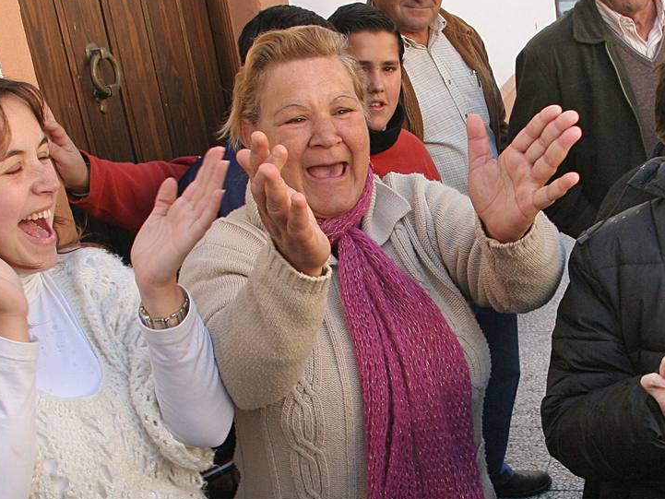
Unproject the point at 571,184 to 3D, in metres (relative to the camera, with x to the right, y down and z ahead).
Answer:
(0.45, -0.12, 1.85)

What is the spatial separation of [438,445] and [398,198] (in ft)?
1.83

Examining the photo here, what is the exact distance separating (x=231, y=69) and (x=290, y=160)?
2.06 m

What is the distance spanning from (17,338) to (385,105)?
1776 mm

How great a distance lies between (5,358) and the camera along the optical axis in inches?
63.4

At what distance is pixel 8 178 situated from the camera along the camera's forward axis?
188 cm

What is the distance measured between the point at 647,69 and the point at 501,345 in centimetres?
129

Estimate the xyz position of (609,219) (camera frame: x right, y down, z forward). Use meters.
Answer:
(0.56, -0.06, 1.98)

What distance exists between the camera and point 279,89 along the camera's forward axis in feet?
7.25

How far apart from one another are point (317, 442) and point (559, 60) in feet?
7.39

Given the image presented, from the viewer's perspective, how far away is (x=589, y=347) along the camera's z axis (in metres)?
1.88

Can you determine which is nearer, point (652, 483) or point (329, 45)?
point (652, 483)

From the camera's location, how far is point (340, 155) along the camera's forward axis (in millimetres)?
2166

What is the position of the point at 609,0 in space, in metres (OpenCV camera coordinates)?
(1.06, -0.95, 3.80)

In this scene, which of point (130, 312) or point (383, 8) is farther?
point (383, 8)

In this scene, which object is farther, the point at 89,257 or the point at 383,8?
the point at 383,8

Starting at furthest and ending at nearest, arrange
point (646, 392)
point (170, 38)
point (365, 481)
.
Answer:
point (170, 38)
point (365, 481)
point (646, 392)

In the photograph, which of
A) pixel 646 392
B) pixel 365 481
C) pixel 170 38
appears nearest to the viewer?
pixel 646 392

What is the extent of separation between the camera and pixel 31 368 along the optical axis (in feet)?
5.39

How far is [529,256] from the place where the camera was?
1.96 meters

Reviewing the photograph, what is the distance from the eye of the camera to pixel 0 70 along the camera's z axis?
2.65 m

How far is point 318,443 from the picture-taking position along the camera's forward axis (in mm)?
2011

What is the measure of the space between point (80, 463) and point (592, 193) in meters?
2.45
